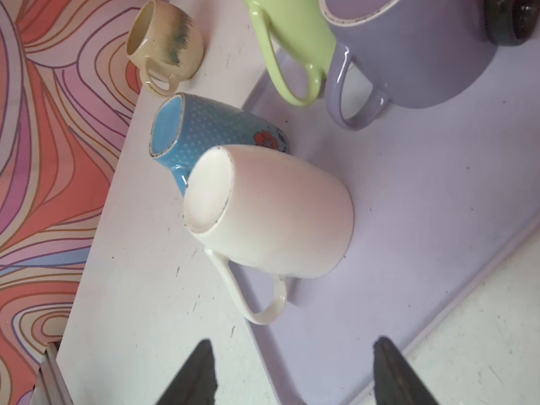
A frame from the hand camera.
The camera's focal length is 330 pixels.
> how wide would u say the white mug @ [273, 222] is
115 mm.
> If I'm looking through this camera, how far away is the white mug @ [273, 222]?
195 mm.
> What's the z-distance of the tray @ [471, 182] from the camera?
193 mm.
